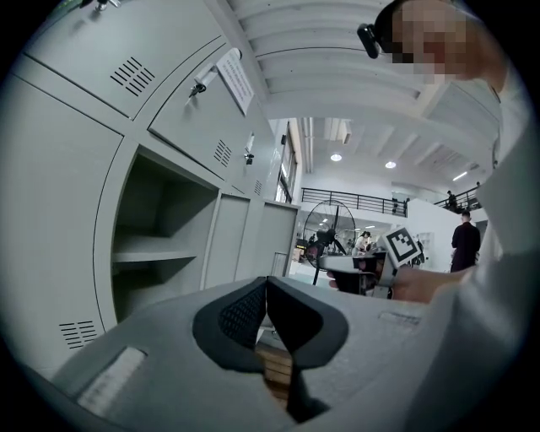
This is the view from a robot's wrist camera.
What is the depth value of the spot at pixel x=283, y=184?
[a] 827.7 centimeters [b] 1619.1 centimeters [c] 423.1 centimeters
[c]
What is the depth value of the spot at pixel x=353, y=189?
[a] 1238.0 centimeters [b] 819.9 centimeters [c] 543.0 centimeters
[c]
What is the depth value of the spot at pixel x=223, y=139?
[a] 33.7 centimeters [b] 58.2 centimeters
[a]
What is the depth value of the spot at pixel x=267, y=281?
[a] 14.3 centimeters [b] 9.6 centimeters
[b]
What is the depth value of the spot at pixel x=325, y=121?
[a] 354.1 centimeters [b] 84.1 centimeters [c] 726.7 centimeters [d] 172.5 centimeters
[a]
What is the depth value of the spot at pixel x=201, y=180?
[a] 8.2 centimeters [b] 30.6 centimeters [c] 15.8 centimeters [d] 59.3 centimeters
[b]
